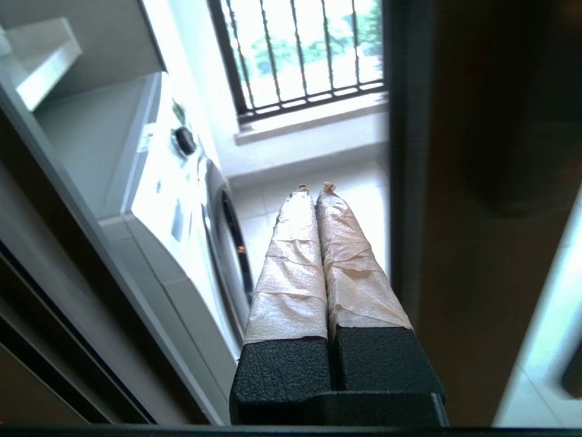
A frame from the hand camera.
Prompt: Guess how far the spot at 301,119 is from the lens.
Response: 181.9 centimeters

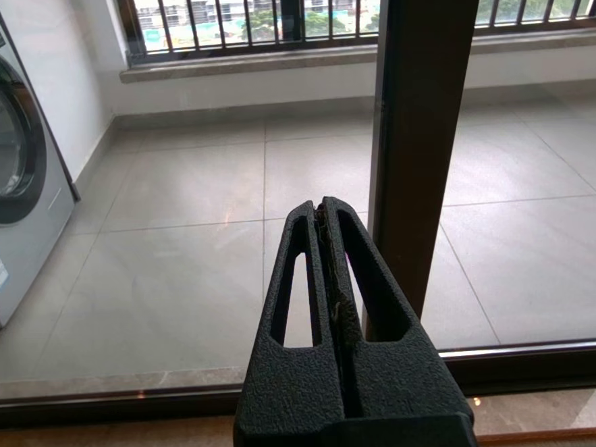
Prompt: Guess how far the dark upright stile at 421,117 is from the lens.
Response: 52.1 centimeters

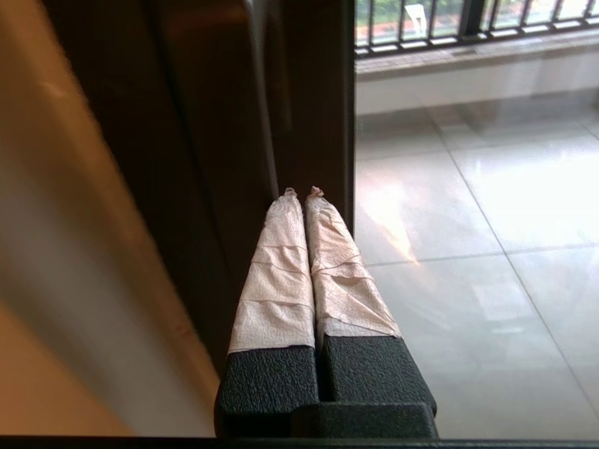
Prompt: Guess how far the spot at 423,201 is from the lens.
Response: 158.6 centimeters

